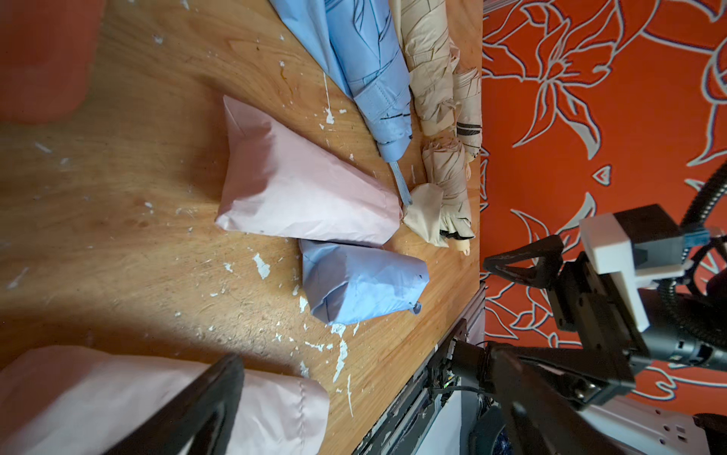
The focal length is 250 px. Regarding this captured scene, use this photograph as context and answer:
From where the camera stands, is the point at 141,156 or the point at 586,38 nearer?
the point at 141,156

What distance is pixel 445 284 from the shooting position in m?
0.502

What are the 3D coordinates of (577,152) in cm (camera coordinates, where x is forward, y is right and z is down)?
(61.5, 50.7, -15.4)

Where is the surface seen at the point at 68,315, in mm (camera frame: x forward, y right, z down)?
(118, -139, 41)

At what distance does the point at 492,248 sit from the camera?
75.8 cm

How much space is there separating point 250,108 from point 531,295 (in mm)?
807

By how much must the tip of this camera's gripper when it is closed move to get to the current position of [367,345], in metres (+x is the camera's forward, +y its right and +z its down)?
(0.212, 0.000, 0.091)

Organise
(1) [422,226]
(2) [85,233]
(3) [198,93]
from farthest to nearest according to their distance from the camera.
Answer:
(1) [422,226] > (3) [198,93] > (2) [85,233]

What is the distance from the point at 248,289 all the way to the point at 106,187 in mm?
97

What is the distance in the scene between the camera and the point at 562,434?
63 mm

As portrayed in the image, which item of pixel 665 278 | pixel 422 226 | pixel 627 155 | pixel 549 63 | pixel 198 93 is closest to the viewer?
pixel 198 93

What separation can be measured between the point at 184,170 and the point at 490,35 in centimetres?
83.4

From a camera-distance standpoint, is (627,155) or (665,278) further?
(627,155)

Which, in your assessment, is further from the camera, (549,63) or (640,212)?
(549,63)

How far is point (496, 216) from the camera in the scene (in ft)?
2.432

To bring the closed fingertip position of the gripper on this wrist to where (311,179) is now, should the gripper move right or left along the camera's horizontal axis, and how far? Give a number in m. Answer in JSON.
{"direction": "left", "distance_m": 0.037}

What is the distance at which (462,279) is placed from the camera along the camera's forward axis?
0.589m

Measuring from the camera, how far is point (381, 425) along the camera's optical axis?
344mm

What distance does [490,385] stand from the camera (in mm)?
460

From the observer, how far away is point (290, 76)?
20.7cm

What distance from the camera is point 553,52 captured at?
2.044 feet

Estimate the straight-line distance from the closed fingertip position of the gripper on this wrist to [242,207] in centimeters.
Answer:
9.9

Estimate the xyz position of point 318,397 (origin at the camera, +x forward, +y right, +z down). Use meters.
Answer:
(0.198, -0.038, 0.129)

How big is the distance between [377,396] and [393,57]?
1.203 feet

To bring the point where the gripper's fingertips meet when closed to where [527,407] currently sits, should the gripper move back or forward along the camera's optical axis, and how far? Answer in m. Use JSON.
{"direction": "back", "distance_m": 0.019}

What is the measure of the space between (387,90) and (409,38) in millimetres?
129

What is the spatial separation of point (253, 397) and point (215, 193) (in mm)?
122
